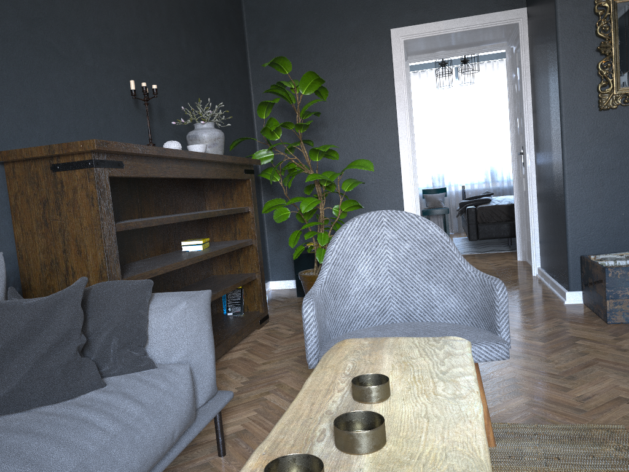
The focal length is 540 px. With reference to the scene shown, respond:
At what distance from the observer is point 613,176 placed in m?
3.55

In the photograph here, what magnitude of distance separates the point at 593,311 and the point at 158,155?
109 inches

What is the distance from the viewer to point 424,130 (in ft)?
30.3

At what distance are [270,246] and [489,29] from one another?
285 centimetres

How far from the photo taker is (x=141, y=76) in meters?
3.28

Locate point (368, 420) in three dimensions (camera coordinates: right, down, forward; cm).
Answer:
(8, 25, 78)

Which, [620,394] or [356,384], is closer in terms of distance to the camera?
[356,384]

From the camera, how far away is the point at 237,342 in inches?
132

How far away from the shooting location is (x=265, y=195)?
529cm

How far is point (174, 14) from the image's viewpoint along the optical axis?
3764 millimetres

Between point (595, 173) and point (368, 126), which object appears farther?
point (368, 126)

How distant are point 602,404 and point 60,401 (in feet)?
6.17

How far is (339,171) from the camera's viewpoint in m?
5.10

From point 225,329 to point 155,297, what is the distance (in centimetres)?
165

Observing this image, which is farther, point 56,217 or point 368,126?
point 368,126

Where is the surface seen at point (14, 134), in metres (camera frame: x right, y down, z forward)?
(-1.25, -0.46, 2.26)

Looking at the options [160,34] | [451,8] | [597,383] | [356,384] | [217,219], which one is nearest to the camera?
[356,384]

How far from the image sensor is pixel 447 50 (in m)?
5.59

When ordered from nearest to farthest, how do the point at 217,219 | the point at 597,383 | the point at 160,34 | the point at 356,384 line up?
the point at 356,384 → the point at 597,383 → the point at 160,34 → the point at 217,219

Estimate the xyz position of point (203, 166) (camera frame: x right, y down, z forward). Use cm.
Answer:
(-62, -43, 304)

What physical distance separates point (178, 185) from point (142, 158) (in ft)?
3.71

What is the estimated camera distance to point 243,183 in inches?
152

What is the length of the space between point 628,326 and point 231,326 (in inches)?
92.0
